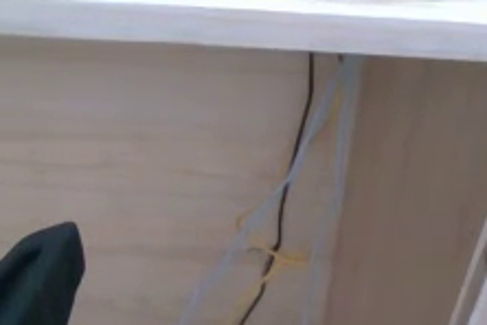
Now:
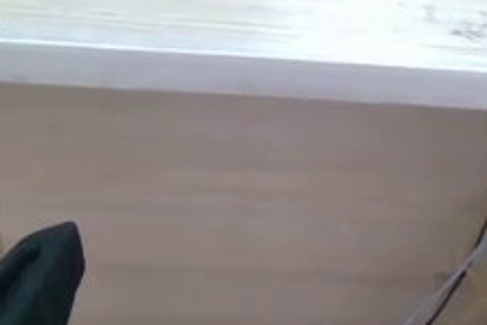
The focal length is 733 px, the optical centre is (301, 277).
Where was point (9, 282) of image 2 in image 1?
on the gripper
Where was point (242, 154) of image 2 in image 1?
[13, 128]
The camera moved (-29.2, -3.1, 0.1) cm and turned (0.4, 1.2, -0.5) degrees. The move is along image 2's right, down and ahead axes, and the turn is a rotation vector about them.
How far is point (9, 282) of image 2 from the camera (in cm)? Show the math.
In image 1: it moves with the camera, so can't triangulate
Depth by eye ~ 11.4 cm
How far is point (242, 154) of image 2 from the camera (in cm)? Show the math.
In image 1: (13, 128)
Lens distortion: small
Without the rotation = (13, 128) rotated by (-0.4, -1.2, 0.5) degrees = (-3, 129)
Disparity in x = -3 - 242 = -245 px
Pixels from centre = -3 - 301 = -304 px
Depth = (focal length * move right - pixels from centre * move ahead) / disparity = (733 * (-29.2) - (-304) * 0.1) / (-245) = (-21403.6 - (-30.4)) / (-245) = -21373.2 / (-245) = 87.2 cm
